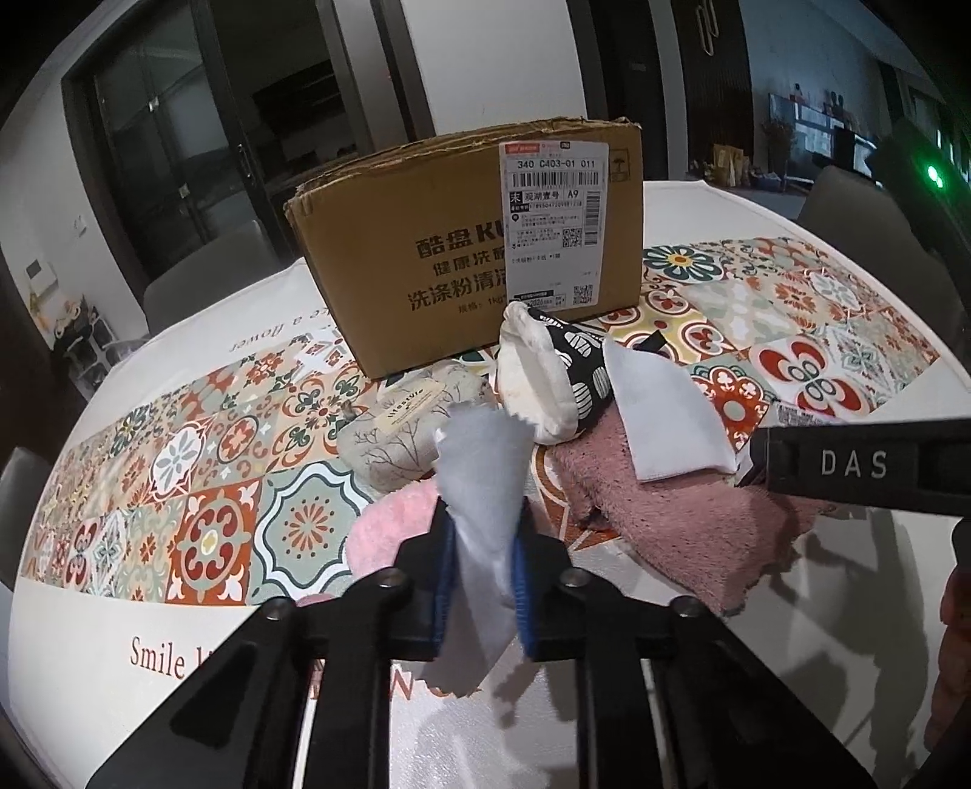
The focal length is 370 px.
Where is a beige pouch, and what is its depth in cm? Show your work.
Location: (395, 437)
Endpoints: (356, 479), (467, 367)
Size in the image = √((467 − 356)² + (479 − 367)²) = 158 px
Physical size ≈ 9.4 cm
Distance from the camera = focal length × physical size / size in the image = 370 × 9.4 / 158 = 22.0 cm
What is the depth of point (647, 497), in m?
0.156
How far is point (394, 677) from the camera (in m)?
0.136
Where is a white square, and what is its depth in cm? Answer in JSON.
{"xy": [664, 418], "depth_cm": 17.0}
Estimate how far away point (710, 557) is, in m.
0.132
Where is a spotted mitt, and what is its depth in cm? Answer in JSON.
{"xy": [546, 377], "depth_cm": 17.8}
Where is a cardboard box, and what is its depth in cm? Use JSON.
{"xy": [460, 242], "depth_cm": 21.6}
